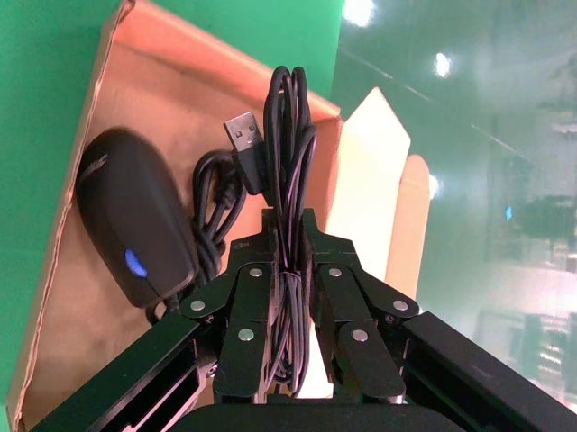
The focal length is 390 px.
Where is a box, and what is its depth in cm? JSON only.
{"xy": [177, 83], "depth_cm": 26.9}
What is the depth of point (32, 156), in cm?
22.0
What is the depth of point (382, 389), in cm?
7.4
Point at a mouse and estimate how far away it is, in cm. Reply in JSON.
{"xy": [134, 216], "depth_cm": 21.5}
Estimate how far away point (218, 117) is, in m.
0.289
